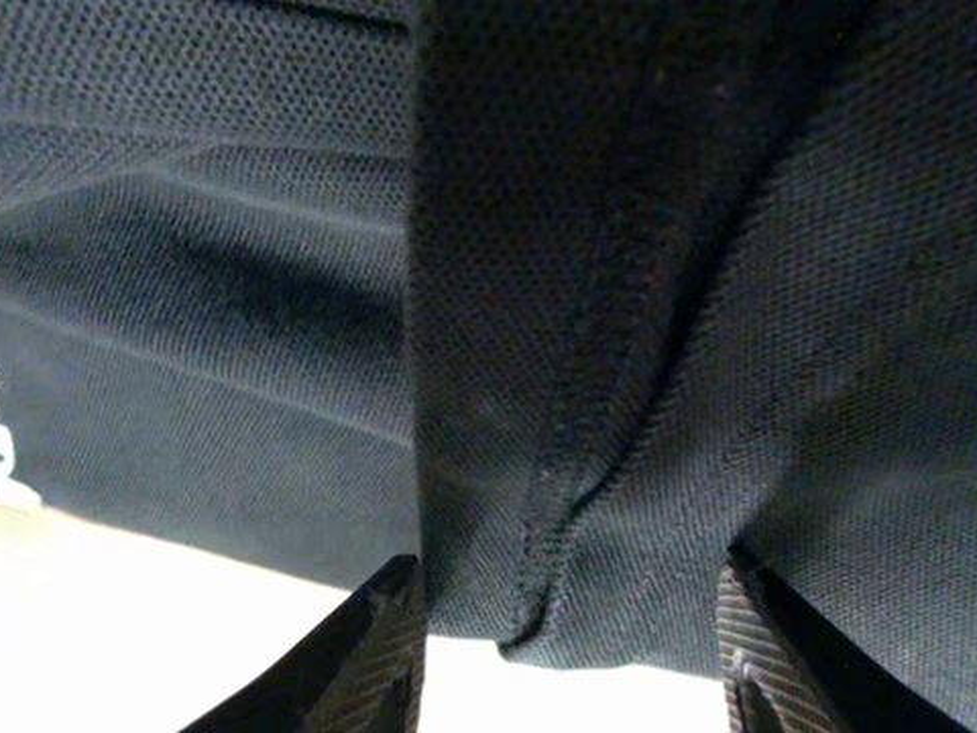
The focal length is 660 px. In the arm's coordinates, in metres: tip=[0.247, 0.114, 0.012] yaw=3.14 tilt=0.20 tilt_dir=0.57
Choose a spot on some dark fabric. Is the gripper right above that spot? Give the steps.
Dark fabric: pixel (680, 277)
Spot straight below the gripper: (575, 562)
Error right in the image ≈ 0.012 m
Error up in the image ≈ 0.049 m
Image right, in the arm's axes = (cos(yaw), sin(yaw)) = (cos(3.14), sin(3.14)) = (-1.000, 0.002)
Image up, in the arm's axes = (-sin(yaw), cos(yaw)) = (-0.002, -1.000)
Move = error right × image right + error up × image up = 0.012 × (-1.000, 0.002) + 0.049 × (-0.002, -1.000) = (-0.012, -0.049) m
Goal = tip + move = (0.247, 0.114) + (-0.012, -0.049) = (0.235, 0.065) m
Distance to move = √((-0.012)² + (-0.049)²) = 0.050 m
Lined up (within 0.02 m)? 0.050 ≥ 0.02, so no
